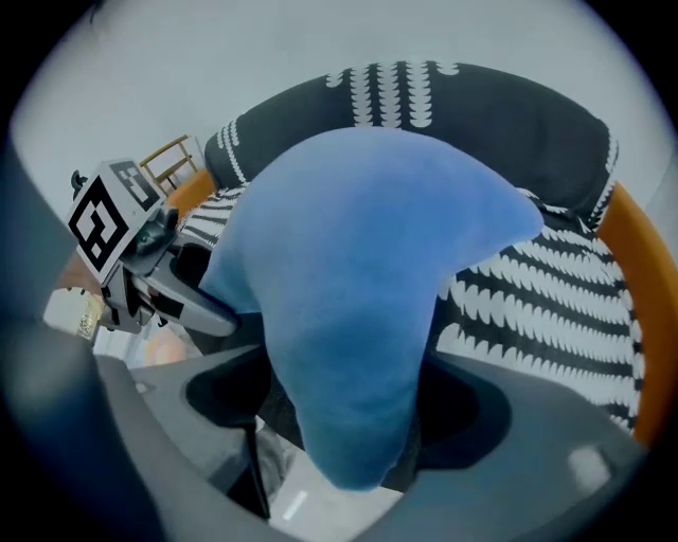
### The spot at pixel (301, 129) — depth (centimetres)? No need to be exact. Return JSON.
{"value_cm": 35}

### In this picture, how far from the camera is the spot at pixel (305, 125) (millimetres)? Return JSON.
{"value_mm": 340}

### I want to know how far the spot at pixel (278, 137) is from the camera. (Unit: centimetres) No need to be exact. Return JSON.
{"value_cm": 39}

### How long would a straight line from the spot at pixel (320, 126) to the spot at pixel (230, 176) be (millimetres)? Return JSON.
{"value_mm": 499}

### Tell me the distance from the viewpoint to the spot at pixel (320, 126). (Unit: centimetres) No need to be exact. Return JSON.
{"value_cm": 33}

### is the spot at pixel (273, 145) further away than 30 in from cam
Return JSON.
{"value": false}

